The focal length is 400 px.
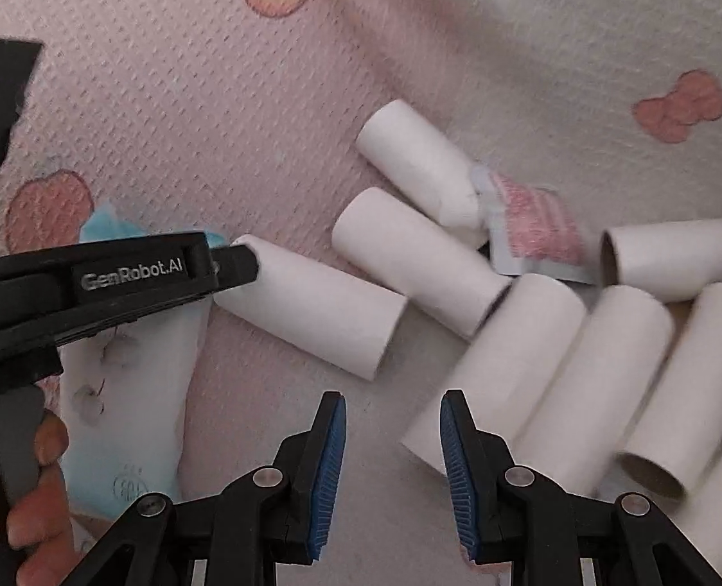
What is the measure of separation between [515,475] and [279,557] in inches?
2.02

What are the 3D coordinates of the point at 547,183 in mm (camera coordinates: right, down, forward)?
(102, -61, 195)

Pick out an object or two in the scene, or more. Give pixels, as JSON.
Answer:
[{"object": "small pink sachet", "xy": [537, 231]}, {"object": "pink padded mat", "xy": [145, 58]}]

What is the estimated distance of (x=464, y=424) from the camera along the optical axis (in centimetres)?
9.6

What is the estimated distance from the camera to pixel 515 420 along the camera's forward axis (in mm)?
152

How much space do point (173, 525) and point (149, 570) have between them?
0.050 ft

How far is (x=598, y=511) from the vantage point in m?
0.063

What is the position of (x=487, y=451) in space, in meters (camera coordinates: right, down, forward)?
(0.030, 0.038, 0.086)

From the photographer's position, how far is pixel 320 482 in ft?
0.251

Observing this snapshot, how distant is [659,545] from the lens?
4.7 cm

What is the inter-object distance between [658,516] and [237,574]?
0.079 m

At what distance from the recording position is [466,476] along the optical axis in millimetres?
79

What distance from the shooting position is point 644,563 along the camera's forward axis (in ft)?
0.142

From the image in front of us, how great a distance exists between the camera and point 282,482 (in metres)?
0.073
